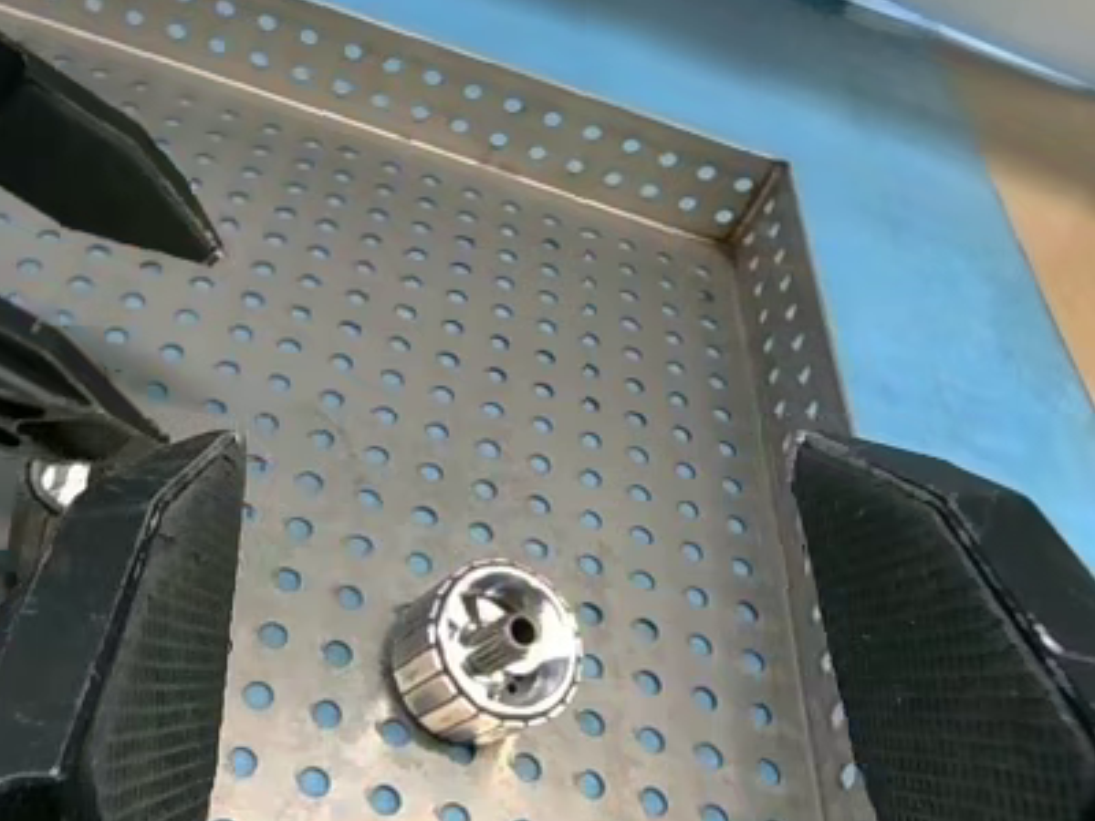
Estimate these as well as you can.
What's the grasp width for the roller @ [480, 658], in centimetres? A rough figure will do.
Approximately 4 centimetres
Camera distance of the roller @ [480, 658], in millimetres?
Approximately 223 millimetres
